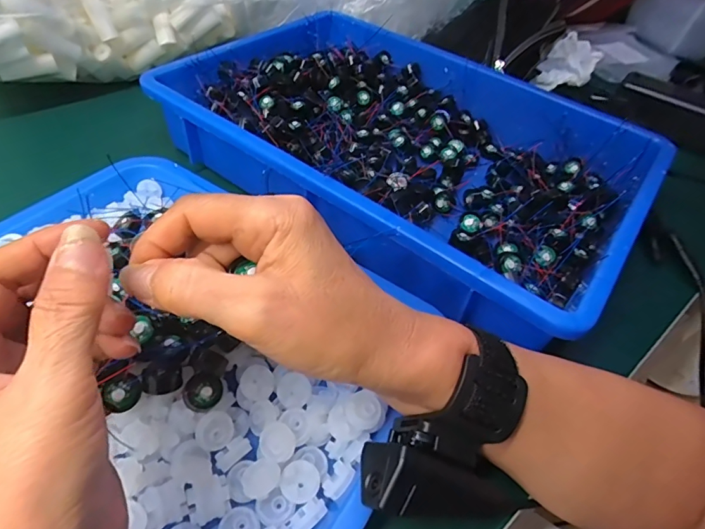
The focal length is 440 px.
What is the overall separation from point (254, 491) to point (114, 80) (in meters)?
0.50

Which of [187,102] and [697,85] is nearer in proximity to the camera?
[187,102]

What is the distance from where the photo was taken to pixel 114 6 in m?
0.46

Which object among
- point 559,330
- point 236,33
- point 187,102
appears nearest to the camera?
point 559,330

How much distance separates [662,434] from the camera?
23.6 cm

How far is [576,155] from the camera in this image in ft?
1.44

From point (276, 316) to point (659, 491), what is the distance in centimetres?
22.4

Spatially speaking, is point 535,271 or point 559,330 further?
point 535,271

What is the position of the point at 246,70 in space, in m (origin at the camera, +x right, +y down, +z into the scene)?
(-0.116, -0.212, 0.476)

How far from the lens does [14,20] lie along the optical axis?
0.40 metres

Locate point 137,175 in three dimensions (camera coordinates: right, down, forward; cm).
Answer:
(-18.9, -7.9, 38.5)

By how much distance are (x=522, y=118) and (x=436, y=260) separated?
238 mm

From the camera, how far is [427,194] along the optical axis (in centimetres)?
42.2

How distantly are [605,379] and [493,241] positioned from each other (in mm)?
143

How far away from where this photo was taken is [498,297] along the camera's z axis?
27.6 cm

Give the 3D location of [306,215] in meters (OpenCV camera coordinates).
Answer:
(-0.019, -0.021, 0.184)

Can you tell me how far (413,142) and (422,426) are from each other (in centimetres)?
33.3

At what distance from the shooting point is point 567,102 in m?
0.43

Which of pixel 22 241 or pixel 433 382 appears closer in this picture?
pixel 22 241

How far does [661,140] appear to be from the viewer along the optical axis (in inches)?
15.48

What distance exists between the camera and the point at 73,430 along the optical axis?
13.4cm

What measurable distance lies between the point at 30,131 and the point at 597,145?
22.15 inches

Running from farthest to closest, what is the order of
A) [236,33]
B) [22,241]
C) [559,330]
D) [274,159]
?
[236,33] → [274,159] → [559,330] → [22,241]
